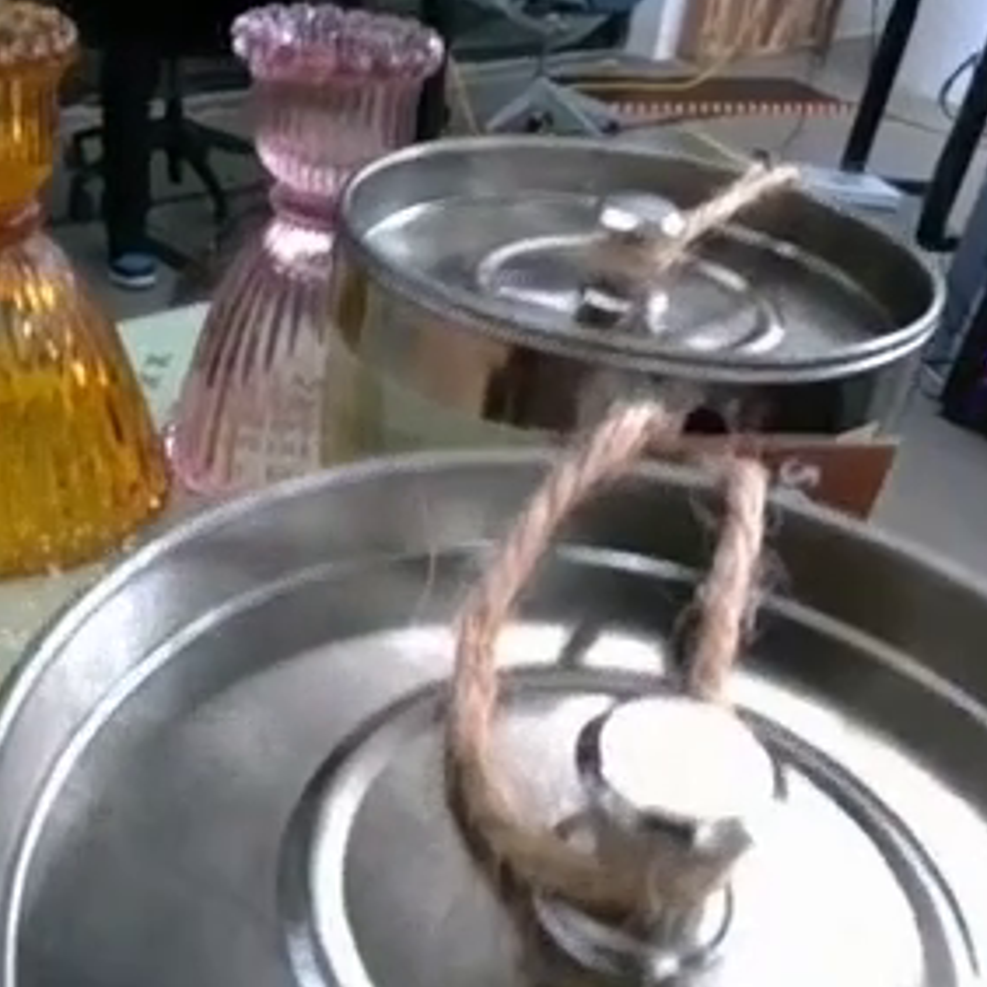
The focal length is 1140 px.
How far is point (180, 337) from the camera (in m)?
0.303
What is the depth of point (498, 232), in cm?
14.8
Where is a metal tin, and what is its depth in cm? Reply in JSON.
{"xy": [502, 302], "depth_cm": 12.1}
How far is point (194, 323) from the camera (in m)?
0.308
